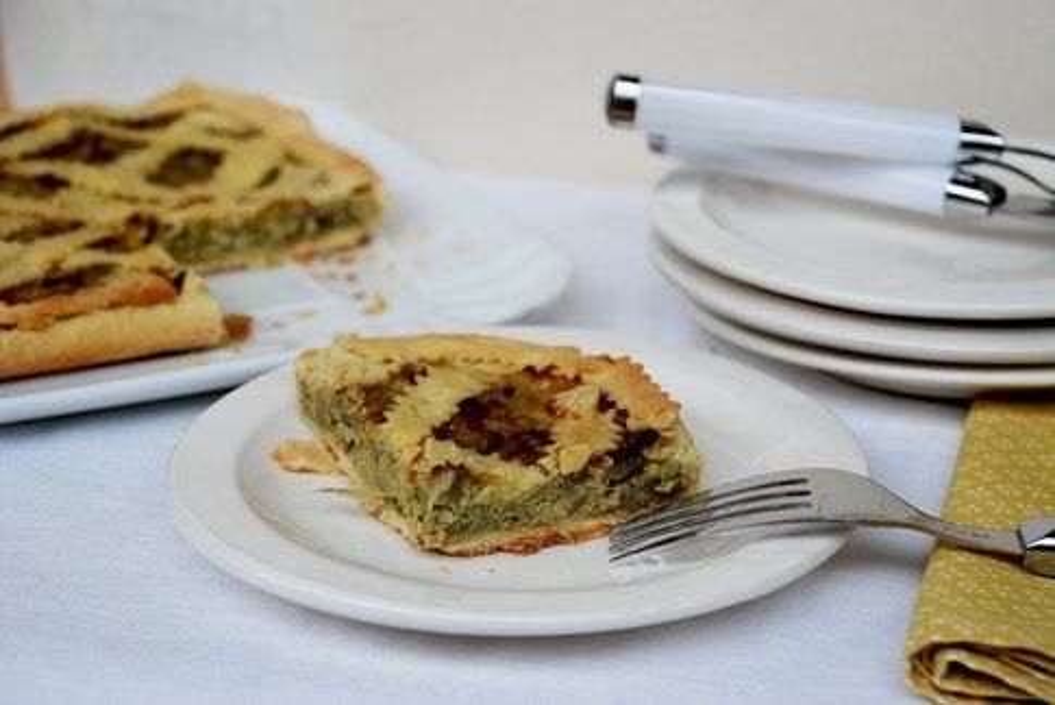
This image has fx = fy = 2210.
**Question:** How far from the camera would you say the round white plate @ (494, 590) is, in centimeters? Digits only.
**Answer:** 55.1

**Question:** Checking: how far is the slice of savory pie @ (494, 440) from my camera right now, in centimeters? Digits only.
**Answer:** 59.3

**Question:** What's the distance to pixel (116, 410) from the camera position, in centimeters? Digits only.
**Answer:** 68.5

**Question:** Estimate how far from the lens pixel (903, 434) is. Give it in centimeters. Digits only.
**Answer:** 67.8

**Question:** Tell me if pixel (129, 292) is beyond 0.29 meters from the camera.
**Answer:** Yes

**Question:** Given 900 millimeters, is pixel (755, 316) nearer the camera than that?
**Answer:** Yes

